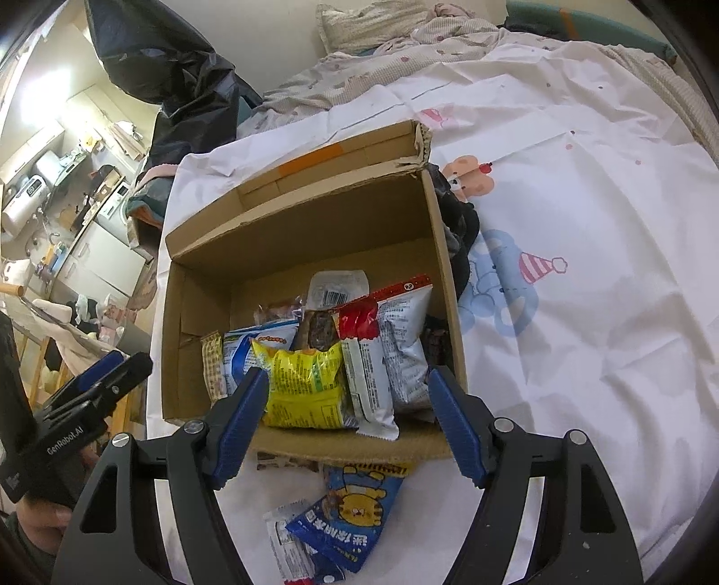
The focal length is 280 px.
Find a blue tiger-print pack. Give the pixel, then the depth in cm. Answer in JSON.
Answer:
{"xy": [354, 517], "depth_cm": 17.0}

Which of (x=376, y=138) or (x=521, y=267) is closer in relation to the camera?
(x=521, y=267)

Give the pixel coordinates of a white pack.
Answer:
[287,544]

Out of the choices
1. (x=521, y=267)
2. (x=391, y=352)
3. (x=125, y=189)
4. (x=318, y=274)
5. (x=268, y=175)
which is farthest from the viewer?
(x=125, y=189)

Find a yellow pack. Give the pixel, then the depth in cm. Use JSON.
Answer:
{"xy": [305, 386], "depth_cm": 19.1}

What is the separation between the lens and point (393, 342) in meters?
0.191

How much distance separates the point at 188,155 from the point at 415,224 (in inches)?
23.63

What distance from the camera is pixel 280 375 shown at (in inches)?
7.66

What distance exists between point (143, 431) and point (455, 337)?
168.1cm

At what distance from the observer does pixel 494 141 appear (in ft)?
1.040

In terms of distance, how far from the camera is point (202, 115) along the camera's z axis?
0.554 metres

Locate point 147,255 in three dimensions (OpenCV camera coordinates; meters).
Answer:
(-2.028, -0.443, 2.228)

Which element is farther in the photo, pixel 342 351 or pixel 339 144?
pixel 339 144

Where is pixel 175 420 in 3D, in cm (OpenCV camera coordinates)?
(-16.9, 11.8, 21.3)

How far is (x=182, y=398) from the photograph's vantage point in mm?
245

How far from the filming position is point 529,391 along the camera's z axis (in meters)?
0.177

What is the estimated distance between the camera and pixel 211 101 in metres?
0.565

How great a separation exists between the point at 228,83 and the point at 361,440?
897 mm

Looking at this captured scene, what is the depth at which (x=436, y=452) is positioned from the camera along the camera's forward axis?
13.1 centimetres

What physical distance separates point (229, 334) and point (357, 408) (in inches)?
7.71

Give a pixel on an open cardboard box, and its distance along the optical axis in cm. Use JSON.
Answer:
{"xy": [444, 269], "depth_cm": 14.7}
